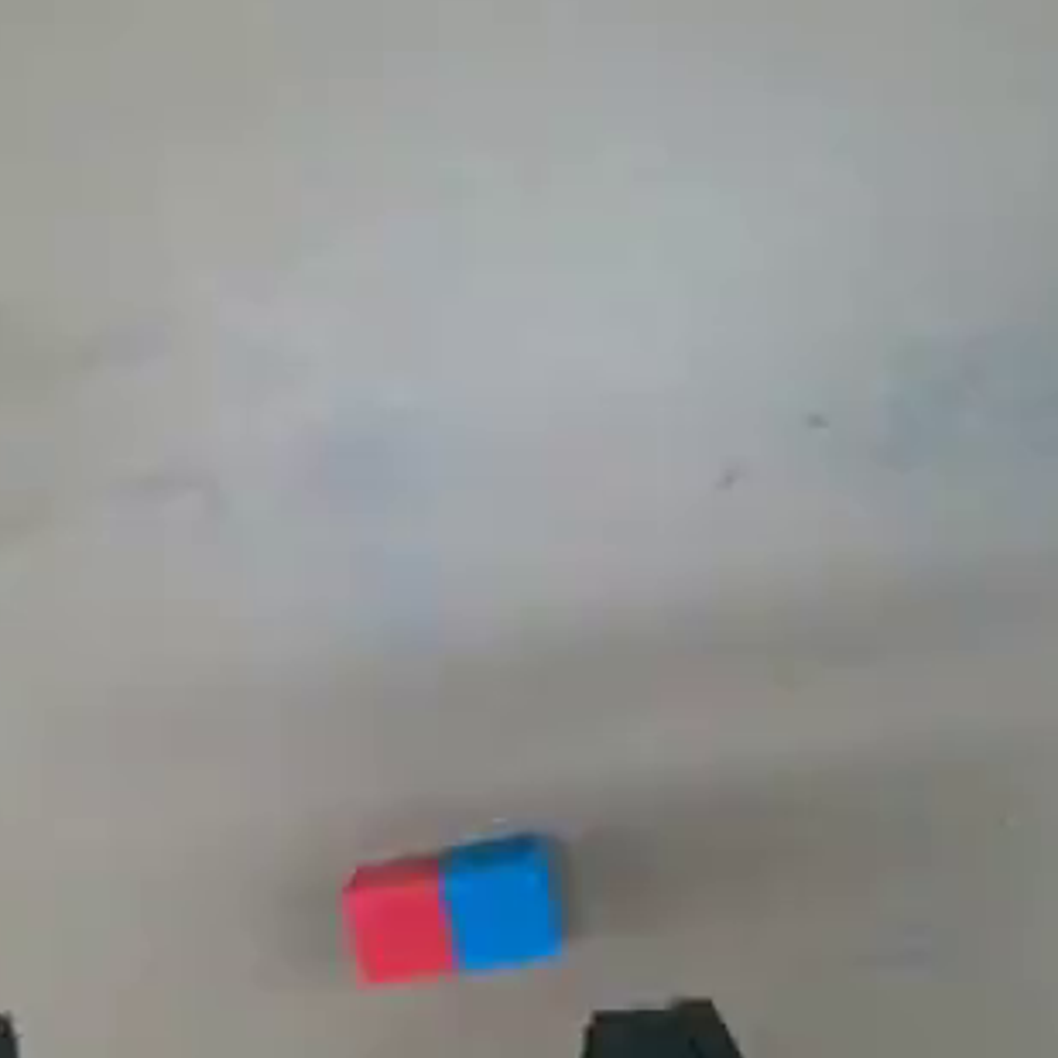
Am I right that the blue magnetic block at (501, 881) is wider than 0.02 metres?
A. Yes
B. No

A. Yes

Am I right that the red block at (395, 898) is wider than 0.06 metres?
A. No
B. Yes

A. No

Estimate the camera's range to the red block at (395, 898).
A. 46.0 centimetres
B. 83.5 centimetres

A. 46.0 centimetres

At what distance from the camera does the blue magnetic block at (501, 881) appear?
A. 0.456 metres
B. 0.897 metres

A. 0.456 metres

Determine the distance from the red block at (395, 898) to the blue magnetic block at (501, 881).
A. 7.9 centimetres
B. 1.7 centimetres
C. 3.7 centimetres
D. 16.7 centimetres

C. 3.7 centimetres

